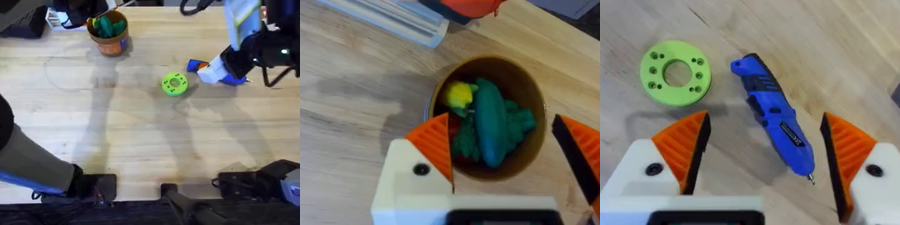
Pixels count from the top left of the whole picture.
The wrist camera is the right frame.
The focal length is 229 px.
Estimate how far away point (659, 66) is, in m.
0.30
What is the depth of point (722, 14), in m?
0.34
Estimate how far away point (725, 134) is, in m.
0.34
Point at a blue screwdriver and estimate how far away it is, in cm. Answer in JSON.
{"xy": [774, 122], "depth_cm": 32.1}
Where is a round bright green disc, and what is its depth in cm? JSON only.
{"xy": [675, 72], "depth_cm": 31.9}
